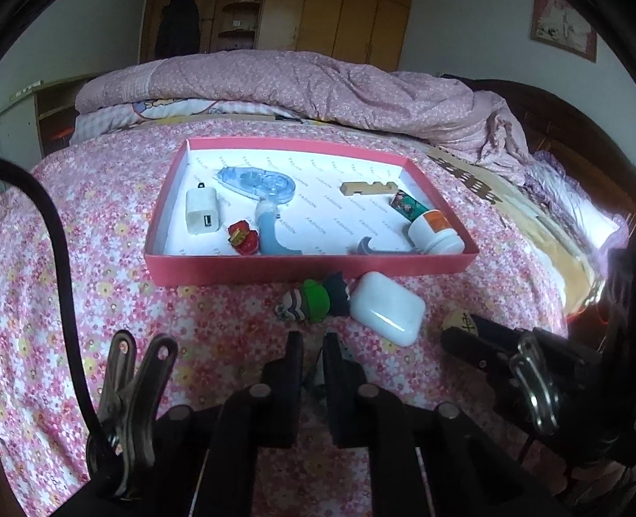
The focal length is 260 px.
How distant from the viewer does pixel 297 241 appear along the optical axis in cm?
21.3

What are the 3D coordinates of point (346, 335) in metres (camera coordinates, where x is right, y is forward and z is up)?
(0.020, 0.170, -0.051)

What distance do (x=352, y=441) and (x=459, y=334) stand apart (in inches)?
4.84

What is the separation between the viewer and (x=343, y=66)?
67.8 cm

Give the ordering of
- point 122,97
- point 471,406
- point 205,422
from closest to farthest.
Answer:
1. point 205,422
2. point 471,406
3. point 122,97

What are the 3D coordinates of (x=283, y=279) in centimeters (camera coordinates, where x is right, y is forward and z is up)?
(-2.4, 17.9, -1.4)

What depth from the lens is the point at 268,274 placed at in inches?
6.74

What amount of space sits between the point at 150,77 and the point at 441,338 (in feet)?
2.867

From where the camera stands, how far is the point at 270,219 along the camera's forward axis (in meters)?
0.197

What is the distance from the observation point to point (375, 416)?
0.067 metres

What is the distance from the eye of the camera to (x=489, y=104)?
0.715m

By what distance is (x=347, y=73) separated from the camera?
0.676 m

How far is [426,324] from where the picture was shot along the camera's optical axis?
0.192m

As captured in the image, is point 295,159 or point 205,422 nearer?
point 205,422

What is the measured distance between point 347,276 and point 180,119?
2.193 feet

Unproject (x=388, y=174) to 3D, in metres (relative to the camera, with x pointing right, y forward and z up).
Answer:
(0.097, 0.336, 0.115)

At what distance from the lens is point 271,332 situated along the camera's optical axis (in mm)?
158

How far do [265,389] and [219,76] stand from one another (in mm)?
787

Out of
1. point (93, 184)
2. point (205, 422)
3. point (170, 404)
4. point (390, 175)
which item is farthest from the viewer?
point (390, 175)

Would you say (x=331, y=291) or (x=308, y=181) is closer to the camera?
(x=331, y=291)

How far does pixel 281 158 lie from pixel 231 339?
219 millimetres

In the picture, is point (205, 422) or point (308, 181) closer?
point (205, 422)

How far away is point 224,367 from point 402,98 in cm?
82.7
